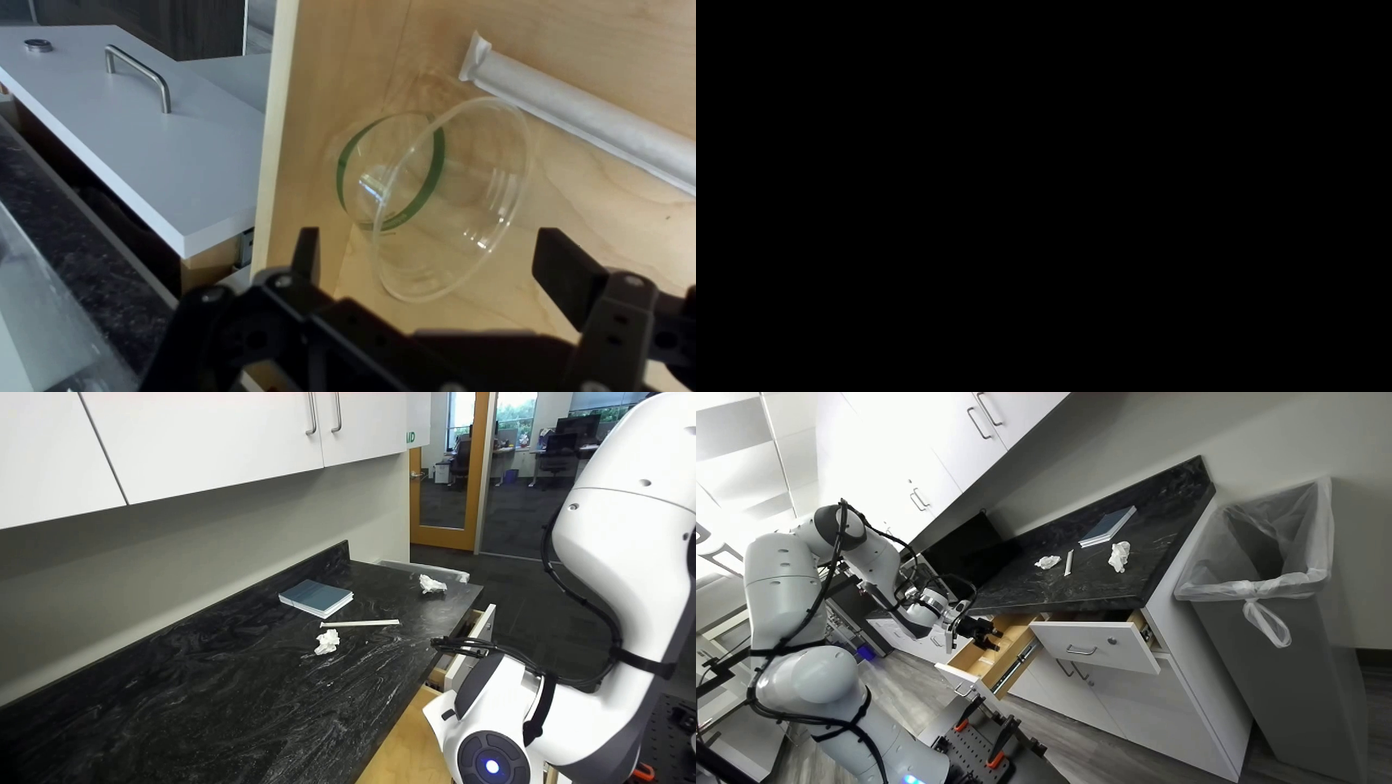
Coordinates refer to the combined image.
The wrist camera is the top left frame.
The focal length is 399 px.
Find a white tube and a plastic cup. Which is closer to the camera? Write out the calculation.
White tube: pixel (576, 112), depth ≈ 17.7 cm
Plastic cup: pixel (444, 201), depth ≈ 24.0 cm
Compare the depths: 17.7 < 24.0
Closer to the camera: white tube
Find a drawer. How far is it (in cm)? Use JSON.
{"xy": [315, 66], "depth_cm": 17.2}
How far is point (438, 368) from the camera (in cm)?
7.4
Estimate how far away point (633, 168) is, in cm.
17.7
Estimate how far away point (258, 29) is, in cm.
136.6
